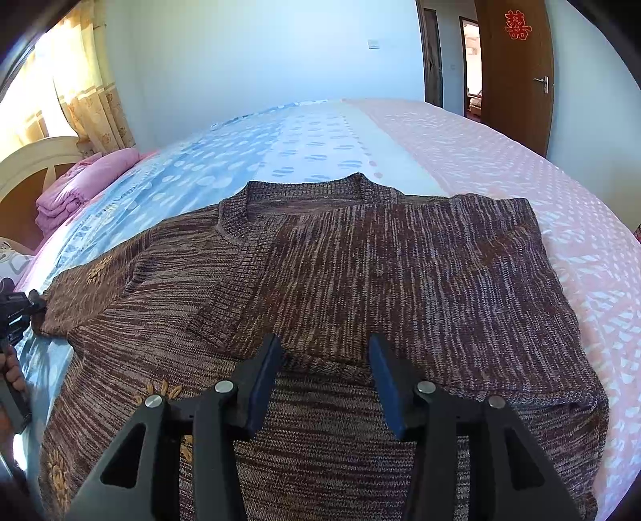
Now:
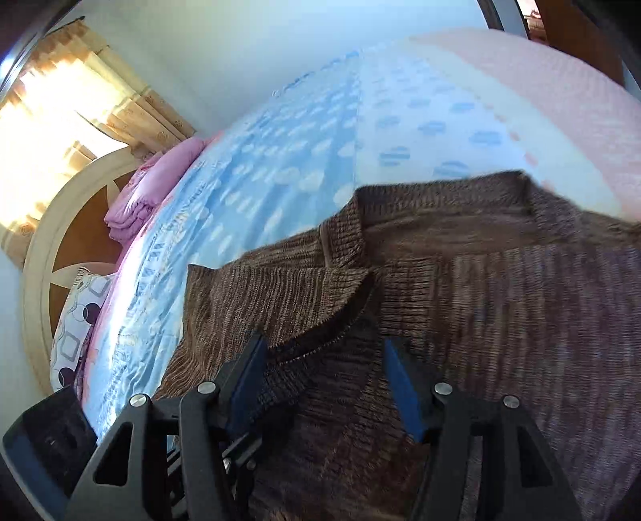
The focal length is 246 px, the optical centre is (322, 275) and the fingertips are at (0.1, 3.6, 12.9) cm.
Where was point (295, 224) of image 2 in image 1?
[204, 204]
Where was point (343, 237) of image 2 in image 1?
[233, 208]
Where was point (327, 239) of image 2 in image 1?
[222, 208]
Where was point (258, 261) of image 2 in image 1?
[173, 220]
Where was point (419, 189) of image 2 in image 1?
[291, 187]
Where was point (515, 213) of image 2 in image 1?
[351, 198]
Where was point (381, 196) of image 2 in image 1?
[265, 188]
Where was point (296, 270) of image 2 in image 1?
[197, 225]
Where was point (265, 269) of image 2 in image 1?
[178, 223]
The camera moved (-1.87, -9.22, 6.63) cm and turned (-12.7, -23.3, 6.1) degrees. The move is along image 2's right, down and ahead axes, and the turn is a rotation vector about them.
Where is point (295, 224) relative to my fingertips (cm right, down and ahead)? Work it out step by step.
In image 1: (204, 204)
Lens distortion: too large to triangulate
Depth ≈ 21.8 cm
Right of the camera = (x - centre x) × depth / focal length = (295 - 322) × 21.8 / 246 = -2.4 cm
Down from the camera = (y - centre y) × depth / focal length = (224 - 275) × 21.8 / 246 = -4.5 cm
From the fingertips = (right, down, depth) - fingertips = (-2.4, -4.5, 21.8) - (0.1, 3.6, 12.9) = (-2.5, -8.1, 8.9) cm
Would closing now pinch that exact spot? no
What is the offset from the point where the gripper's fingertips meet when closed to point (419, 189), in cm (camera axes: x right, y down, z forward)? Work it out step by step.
In image 1: (291, 187)
Lens distortion: significant, but it mostly cancels in the depth
Without the rotation = (291, 187) rotated by (12.7, 23.3, -6.1) degrees = (382, 114)
Disparity in y = 114 - 189 = -75 px
Pixels from centre = 114 - 275 = -161 px
Depth = (focal length × move down - pixels from centre × move ahead) / disparity = (246 × (-9.22) - (-161) × 6.63) / (-75) = (-2268.12 - (-1067.43)) / (-75) = -1200.69 / (-75) = 16.0 cm
Right of the camera ≈ 7.0 cm
Down from the camera ≈ -6.2 cm
From the fingertips = (right, down, depth) - fingertips = (7.0, -6.2, 16.0) - (0.1, 3.6, 12.9) = (6.9, -9.8, 3.1) cm
Would closing now pinch that exact spot? no
